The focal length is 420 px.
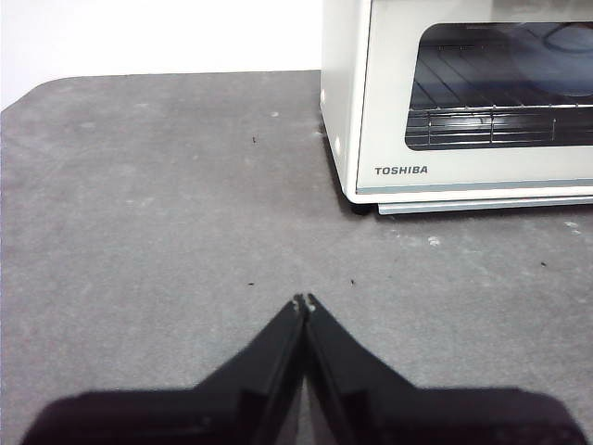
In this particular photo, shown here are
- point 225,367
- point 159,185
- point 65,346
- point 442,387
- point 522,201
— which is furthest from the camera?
point 159,185

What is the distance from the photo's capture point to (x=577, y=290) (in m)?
0.298

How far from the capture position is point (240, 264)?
32.3 cm

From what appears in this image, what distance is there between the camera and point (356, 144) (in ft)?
1.037

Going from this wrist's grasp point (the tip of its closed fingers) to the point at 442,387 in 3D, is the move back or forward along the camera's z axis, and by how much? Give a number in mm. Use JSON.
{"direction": "forward", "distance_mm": 115}

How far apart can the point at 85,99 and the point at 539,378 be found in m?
0.648

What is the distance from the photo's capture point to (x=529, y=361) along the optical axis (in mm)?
251

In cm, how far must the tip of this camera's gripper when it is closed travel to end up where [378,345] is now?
15.3

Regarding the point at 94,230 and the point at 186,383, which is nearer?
the point at 186,383

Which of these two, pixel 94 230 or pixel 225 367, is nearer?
pixel 225 367

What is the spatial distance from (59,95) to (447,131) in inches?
23.22

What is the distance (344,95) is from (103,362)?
24.6 cm

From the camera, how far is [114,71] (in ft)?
2.307

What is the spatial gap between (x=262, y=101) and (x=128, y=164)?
231 millimetres

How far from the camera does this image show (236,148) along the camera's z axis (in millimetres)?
486

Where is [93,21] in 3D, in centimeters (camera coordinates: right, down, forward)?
(-32.6, -31.3, 65.6)

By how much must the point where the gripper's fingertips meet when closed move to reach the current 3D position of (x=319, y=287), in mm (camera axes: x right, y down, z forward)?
(11, 17, 179)

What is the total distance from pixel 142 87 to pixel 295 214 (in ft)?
1.407

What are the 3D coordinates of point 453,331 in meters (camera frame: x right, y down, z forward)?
(0.096, 0.069, 0.269)

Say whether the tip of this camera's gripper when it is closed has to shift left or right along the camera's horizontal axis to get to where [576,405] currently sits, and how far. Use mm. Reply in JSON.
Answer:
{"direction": "right", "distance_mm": 147}

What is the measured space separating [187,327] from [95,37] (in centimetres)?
59.3

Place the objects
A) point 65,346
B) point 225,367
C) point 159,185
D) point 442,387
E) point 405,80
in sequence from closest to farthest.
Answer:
point 225,367 < point 442,387 < point 65,346 < point 405,80 < point 159,185

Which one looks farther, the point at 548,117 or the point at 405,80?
the point at 548,117

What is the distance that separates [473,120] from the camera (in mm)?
311

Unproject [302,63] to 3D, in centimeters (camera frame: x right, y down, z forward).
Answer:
(-0.1, -27.4, 72.4)

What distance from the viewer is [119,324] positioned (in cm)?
27.6

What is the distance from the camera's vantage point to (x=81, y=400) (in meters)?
0.056
